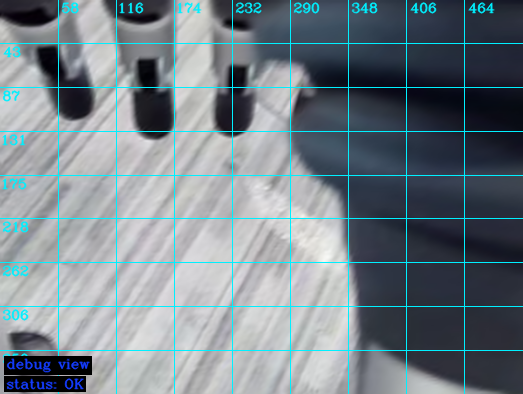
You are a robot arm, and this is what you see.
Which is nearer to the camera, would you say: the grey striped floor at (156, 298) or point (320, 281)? When the grey striped floor at (156, 298) and point (320, 281) are compared by distance to the camera, the closer is the grey striped floor at (156, 298).
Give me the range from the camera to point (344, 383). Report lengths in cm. Looking through the camera, point (344, 383) is about 67.6 cm away.
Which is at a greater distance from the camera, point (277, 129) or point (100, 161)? Seen from the camera, of point (277, 129) and point (100, 161) the further one is point (277, 129).
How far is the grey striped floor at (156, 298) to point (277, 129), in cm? The distance of the grey striped floor at (156, 298) from point (277, 129) is about 30.8 cm.
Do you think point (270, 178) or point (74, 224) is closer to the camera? Comparing point (270, 178) with point (74, 224), the nearer to the camera is point (74, 224).
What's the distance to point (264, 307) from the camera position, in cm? From the lens, point (264, 307) is about 66.3 cm away.
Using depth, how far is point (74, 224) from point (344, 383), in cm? Point (344, 383) lies at a distance from point (74, 224) of about 40.1 cm.
